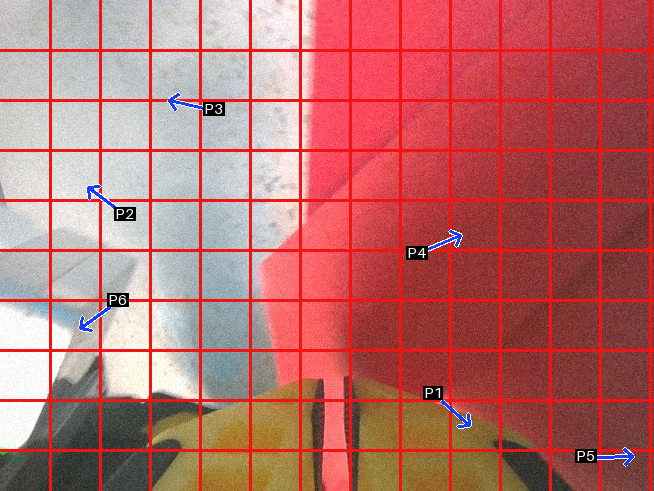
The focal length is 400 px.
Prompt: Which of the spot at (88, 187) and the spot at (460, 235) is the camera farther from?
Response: the spot at (88, 187)

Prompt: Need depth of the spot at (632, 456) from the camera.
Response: That's 2.7 inches.

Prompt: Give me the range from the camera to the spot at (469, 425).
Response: Approximately 2.6 inches.

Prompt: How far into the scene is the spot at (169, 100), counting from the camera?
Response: 6.0 inches, roughly.

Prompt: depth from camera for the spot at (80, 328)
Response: The camera is 3.6 inches from the spot at (80, 328).

